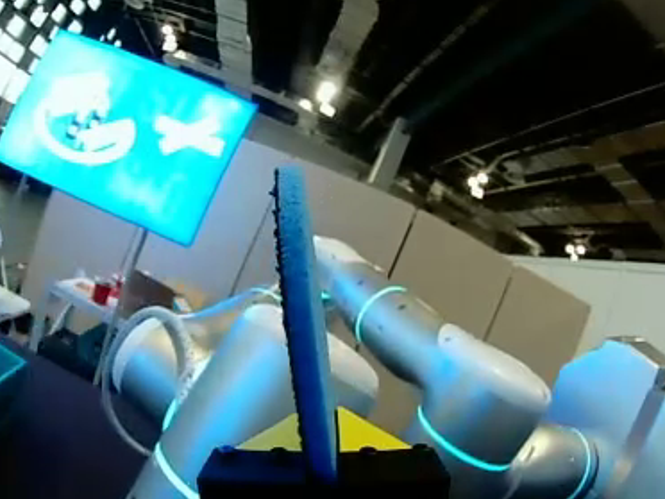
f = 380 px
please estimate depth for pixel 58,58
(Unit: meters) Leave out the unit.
1.13
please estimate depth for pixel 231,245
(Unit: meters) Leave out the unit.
2.20
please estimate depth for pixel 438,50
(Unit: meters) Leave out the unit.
4.78
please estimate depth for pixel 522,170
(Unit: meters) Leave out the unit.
6.36
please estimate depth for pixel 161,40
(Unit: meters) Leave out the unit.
6.57
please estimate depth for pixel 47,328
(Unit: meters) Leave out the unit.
1.69
